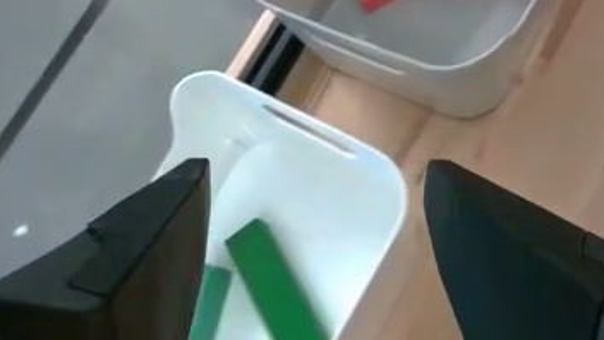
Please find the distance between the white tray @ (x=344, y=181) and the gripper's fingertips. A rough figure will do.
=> 20 cm
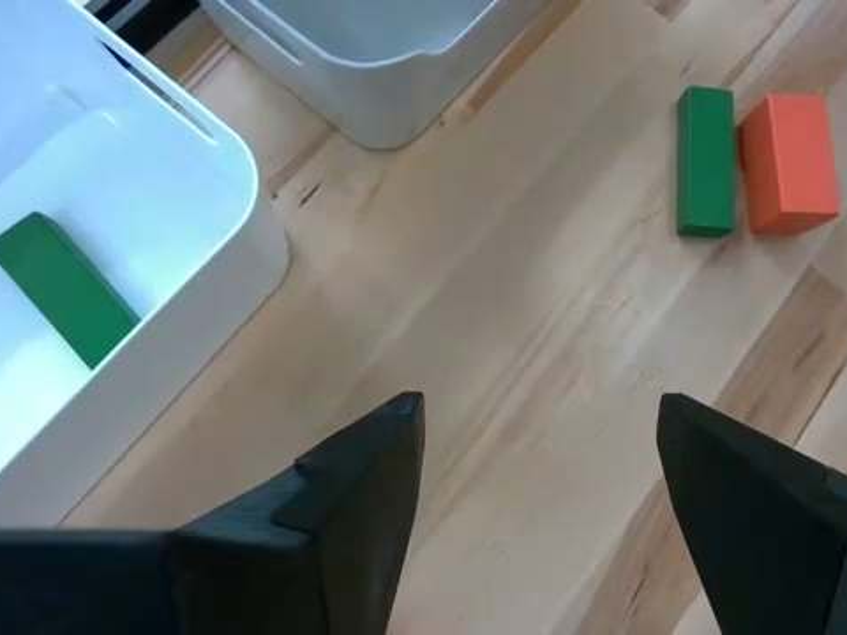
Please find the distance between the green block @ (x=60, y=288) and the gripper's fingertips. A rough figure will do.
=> 23 cm
